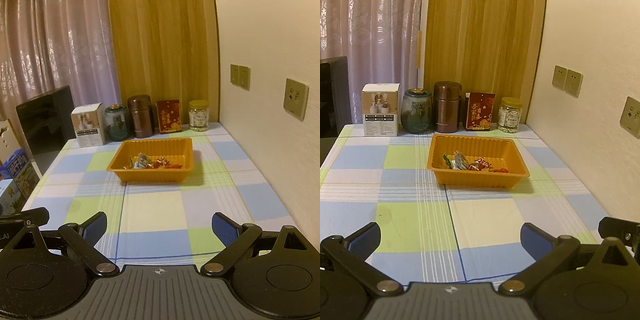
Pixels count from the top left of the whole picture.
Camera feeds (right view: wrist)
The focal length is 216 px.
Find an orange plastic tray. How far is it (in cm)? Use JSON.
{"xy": [519, 158], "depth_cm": 60.7}
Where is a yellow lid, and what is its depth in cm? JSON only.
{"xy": [512, 102], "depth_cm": 84.2}
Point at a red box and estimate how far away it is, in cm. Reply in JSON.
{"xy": [480, 111], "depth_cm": 82.7}
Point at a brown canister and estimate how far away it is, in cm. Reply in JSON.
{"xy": [447, 106], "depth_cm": 79.4}
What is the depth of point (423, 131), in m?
0.82
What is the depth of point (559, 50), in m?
0.67
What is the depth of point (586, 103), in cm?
58.6
